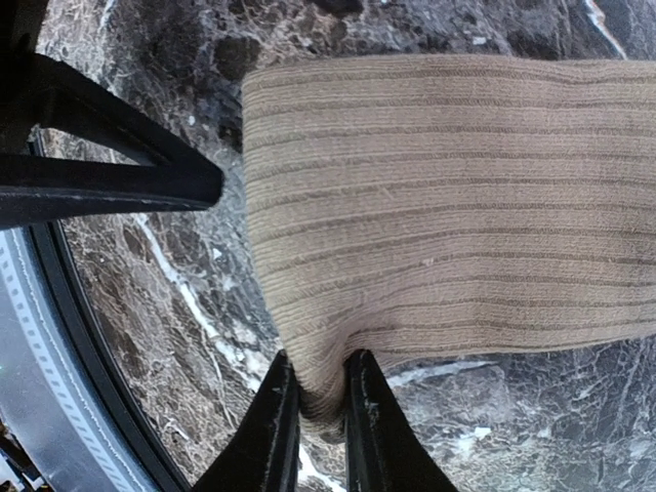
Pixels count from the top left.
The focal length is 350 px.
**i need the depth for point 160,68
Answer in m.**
0.109 meters

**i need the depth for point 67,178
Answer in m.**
0.061 meters

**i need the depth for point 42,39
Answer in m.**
0.128 meters

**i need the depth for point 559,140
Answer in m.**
0.071 meters

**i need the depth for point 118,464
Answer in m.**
0.209 meters

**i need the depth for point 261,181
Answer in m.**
0.076 meters

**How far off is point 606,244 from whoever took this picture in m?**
0.071 meters

